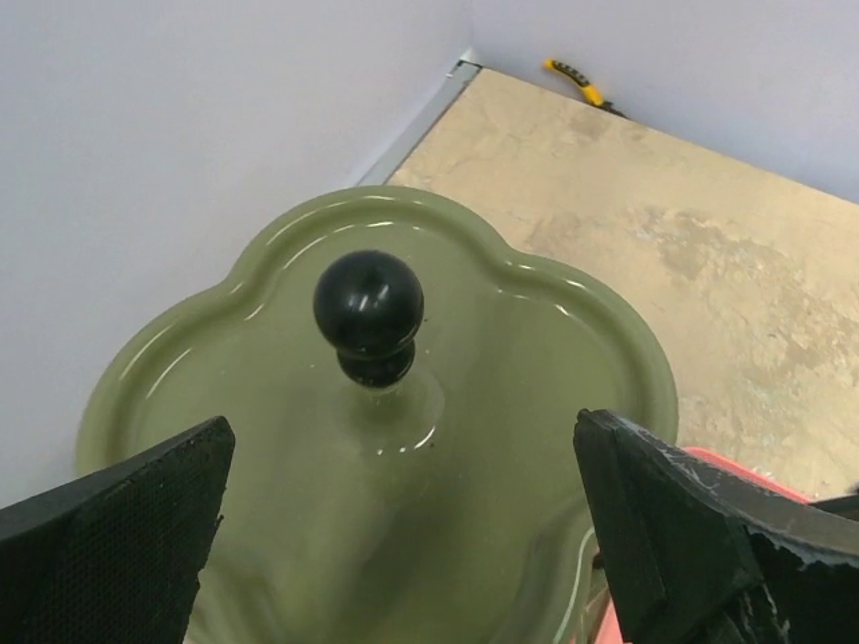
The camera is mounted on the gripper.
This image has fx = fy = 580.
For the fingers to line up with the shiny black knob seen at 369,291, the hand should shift 0.011 metres to the left.
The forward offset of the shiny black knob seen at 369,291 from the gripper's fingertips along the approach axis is 0.025 metres.
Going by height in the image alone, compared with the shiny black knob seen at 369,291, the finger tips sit lower.
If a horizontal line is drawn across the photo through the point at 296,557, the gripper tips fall above it.
